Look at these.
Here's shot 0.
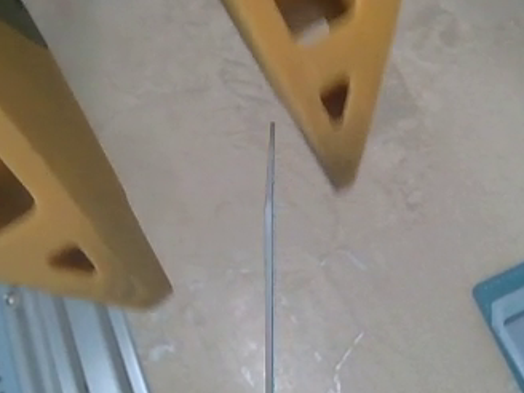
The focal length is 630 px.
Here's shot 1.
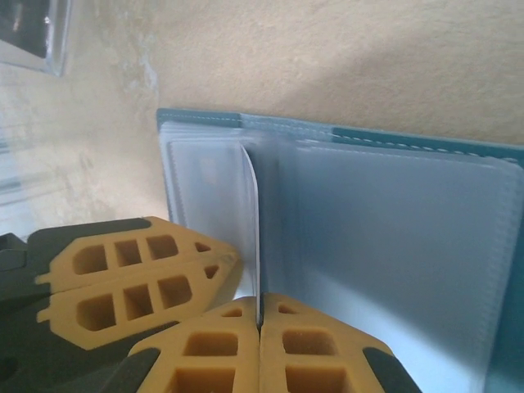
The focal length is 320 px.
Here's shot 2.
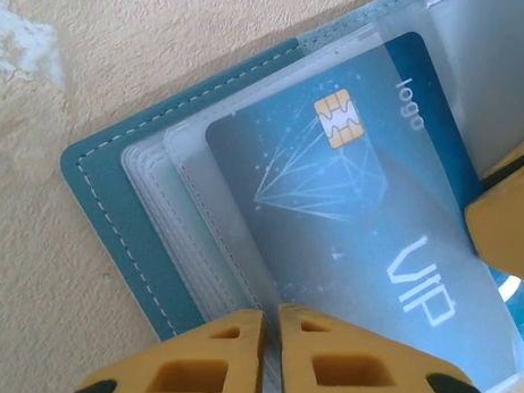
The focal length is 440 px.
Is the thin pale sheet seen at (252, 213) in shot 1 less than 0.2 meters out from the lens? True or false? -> True.
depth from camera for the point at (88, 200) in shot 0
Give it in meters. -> 0.093 meters.
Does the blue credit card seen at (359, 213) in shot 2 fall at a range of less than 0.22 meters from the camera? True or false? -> True.
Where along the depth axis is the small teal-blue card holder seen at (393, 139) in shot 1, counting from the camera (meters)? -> 0.082 meters.
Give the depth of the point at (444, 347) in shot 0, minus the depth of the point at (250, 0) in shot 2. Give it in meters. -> 0.196 meters.
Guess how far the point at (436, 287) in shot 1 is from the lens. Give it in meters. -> 0.083 meters.
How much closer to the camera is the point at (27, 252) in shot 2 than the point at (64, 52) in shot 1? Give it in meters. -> 0.140 meters.
